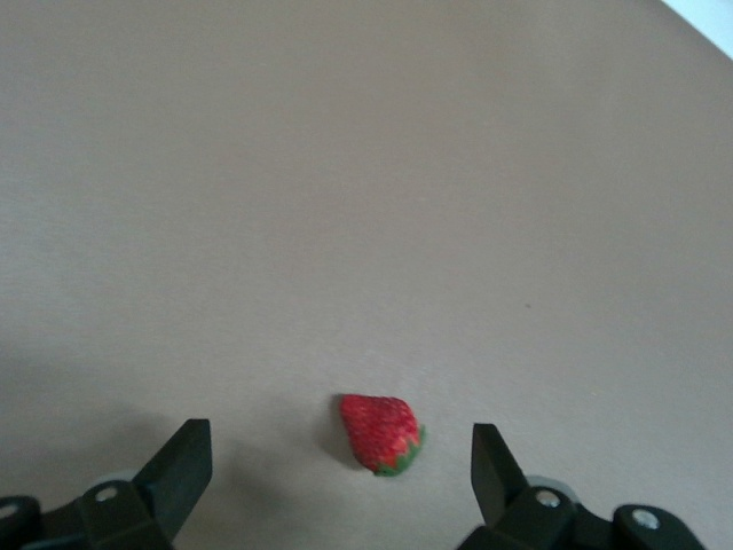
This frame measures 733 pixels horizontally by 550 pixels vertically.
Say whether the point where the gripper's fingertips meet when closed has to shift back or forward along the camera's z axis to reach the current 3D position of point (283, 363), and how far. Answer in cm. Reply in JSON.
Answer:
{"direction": "forward", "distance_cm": 2.6}

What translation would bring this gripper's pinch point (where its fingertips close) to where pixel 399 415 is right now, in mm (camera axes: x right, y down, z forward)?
(22, -8, 14)

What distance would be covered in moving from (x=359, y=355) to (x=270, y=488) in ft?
0.216

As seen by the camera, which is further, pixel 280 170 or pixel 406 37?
pixel 406 37

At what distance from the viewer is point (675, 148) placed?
1.098 feet

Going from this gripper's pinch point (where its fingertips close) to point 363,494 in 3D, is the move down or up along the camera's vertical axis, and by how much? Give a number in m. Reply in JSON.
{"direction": "down", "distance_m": 0.031}

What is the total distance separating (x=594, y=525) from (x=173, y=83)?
0.225m

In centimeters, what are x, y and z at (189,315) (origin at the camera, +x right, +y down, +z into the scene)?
(-7.4, 1.5, 18.0)

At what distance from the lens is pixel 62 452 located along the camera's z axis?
15.5 centimetres

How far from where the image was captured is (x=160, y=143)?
0.191m

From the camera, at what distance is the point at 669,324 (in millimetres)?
289

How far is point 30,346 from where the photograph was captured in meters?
0.158

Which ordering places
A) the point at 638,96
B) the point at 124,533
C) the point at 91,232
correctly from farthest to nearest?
the point at 638,96 > the point at 91,232 > the point at 124,533

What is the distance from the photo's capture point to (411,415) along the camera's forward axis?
18.3cm

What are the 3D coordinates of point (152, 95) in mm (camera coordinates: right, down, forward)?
(-96, -81, 194)

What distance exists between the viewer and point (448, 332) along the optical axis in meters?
0.225

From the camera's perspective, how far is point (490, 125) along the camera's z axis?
267mm

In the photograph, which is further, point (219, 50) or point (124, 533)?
point (219, 50)

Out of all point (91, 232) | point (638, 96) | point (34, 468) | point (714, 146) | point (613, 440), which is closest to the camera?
point (34, 468)

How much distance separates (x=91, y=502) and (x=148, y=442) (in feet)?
0.223

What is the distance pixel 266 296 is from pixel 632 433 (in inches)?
8.81

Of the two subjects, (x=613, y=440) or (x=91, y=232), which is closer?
(x=91, y=232)

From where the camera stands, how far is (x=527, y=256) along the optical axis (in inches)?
10.06

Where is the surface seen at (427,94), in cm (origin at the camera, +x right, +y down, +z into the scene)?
(3.3, -10.6, 25.4)

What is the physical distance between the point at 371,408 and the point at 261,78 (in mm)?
164

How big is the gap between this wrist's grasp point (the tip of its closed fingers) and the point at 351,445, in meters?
0.024

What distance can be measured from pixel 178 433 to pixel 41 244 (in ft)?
0.309
